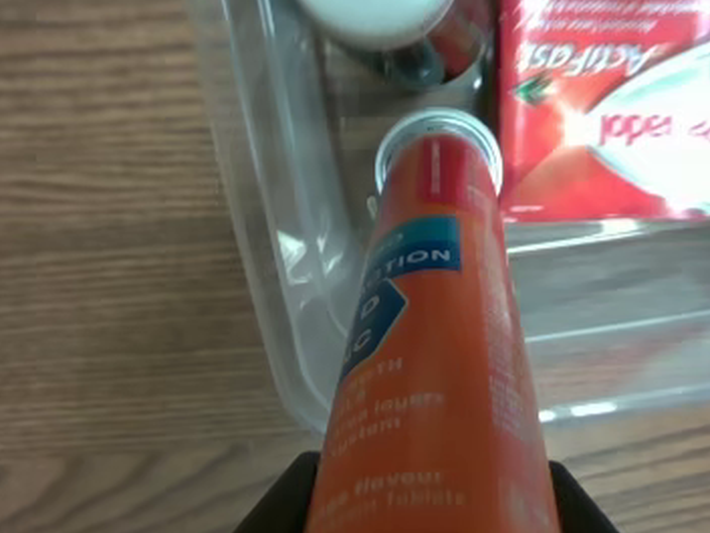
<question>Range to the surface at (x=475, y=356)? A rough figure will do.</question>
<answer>9 centimetres</answer>
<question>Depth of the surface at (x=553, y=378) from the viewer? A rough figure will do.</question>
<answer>24 centimetres</answer>
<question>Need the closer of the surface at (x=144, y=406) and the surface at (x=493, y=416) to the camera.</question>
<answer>the surface at (x=493, y=416)</answer>
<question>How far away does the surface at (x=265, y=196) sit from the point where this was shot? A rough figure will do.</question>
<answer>24 centimetres</answer>
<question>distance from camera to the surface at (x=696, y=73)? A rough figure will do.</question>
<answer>18 centimetres</answer>
